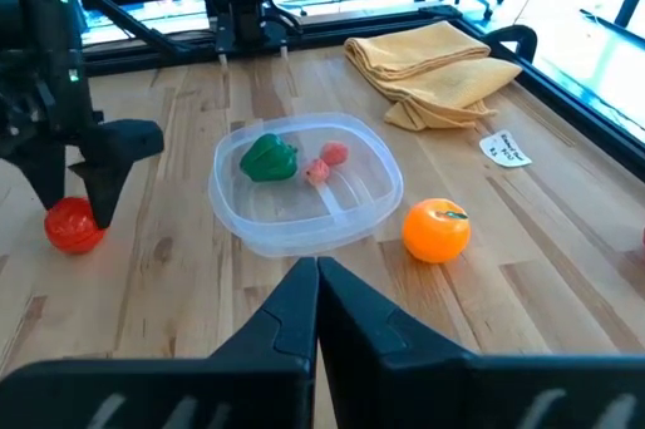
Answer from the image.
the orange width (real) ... 5.3 centimeters
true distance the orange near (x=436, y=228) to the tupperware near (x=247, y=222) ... 15.9 centimeters
